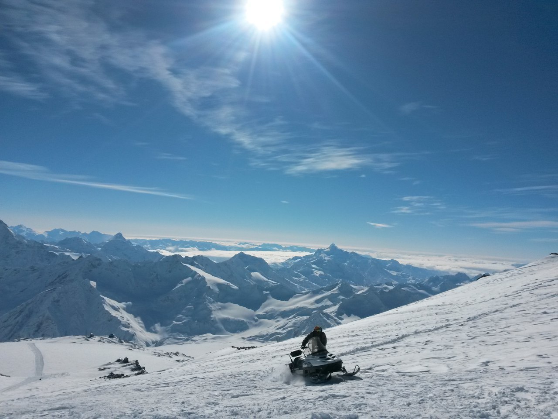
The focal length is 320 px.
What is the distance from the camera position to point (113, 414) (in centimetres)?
938

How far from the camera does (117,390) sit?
16141 mm

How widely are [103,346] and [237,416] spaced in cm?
7558

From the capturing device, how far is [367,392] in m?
9.48

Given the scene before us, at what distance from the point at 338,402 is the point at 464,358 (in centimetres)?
653

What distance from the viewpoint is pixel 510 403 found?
7402 millimetres

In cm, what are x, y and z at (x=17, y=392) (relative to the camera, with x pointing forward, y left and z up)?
(2033, 1663, -1162)

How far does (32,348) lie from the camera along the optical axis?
196ft

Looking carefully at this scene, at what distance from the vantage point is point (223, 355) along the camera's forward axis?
3075 centimetres

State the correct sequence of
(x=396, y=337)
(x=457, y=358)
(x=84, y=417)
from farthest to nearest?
(x=396, y=337), (x=457, y=358), (x=84, y=417)

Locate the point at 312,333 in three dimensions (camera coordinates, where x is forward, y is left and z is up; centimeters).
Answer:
(1364, -142, -527)

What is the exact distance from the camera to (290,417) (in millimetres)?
7918

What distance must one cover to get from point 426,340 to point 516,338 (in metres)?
4.26

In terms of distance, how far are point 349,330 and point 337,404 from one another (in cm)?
2042

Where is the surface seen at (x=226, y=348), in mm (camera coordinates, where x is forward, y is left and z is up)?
(43125, 7022, -18715)

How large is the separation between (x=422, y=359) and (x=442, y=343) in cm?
310

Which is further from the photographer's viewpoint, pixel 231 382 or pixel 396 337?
pixel 396 337

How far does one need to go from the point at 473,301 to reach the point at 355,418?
79.8 feet

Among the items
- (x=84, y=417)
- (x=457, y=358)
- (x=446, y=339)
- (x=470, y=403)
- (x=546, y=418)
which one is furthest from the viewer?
(x=446, y=339)

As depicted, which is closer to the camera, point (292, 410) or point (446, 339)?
point (292, 410)

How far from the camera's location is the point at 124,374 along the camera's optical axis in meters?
29.6

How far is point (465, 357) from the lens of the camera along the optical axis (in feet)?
40.8

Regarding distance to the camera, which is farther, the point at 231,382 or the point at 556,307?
the point at 556,307
